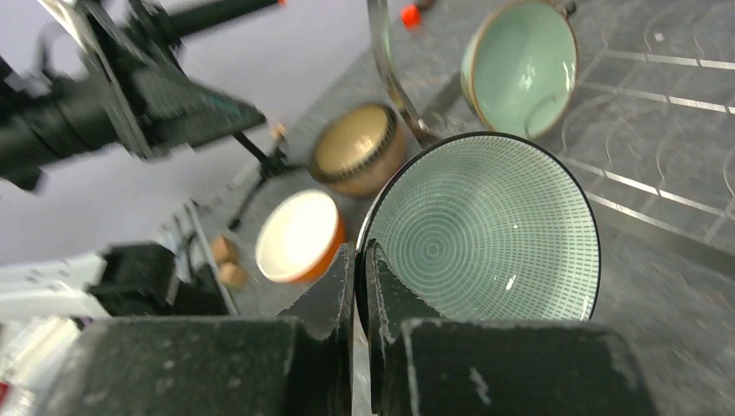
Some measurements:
> Range to the pale green bowl at 485,229? Answer in a sentence.
The estimated depth of the pale green bowl at 485,229 from the camera is 18.1 centimeters.
> What depth would a depth sensor at the camera report for the spot at pixel 652,196? Answer in a sentence.
The distance from the camera to the spot at pixel 652,196 is 30.6 centimeters.
> What's the range from the camera to the spot at pixel 173,230? Answer in a sentence.
Seen from the camera, the spot at pixel 173,230 lies at a depth of 72.2 centimeters.
> So how far away from us is the spot at pixel 67,189 in this picture? Answer in a sentence.
The spot at pixel 67,189 appears at a camera distance of 63.5 centimeters.
> What is the direct line distance between the spot at pixel 173,230 and the pale green bowl at 485,229? Answer in a sentence.
A string stretched from the spot at pixel 173,230 to the pale green bowl at 485,229 would measure 69.2 centimeters.
> Need the closer of the spot at pixel 594,231 and the spot at pixel 479,36 to the camera. Answer in a sentence.
Between the spot at pixel 594,231 and the spot at pixel 479,36, the one more in the foreground is the spot at pixel 594,231.
> Distance from camera to the spot at pixel 311,253: does it exceed 20 centimeters?
yes
> Compute the depth of the spot at pixel 524,145 in camera coordinates. Answer in a sentence.
The distance from the camera to the spot at pixel 524,145 is 15.5 centimeters.
